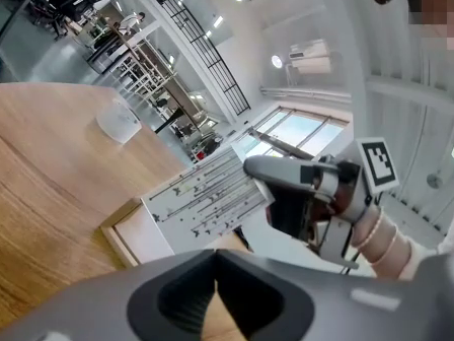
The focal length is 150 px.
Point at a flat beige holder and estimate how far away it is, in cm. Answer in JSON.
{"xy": [130, 235], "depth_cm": 16.0}
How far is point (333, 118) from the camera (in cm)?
367.4
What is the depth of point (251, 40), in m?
4.279
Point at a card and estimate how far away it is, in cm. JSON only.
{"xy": [208, 193], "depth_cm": 17.8}
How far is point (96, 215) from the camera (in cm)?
16.7
